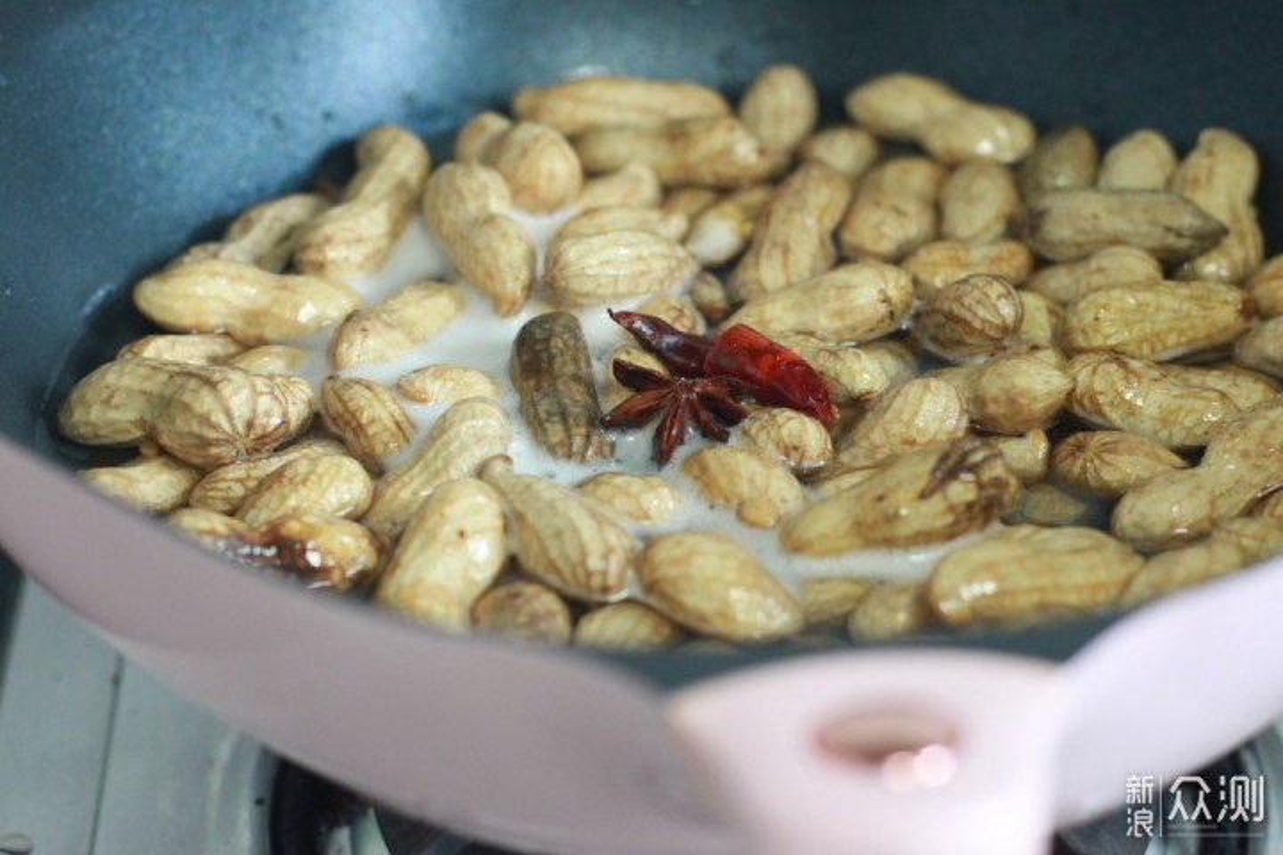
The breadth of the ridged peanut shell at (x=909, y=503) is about 13 mm.
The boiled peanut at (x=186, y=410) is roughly 16 mm across.
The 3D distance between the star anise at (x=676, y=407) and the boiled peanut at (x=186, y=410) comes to 81 mm.
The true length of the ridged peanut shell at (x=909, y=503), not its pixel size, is 37 mm.
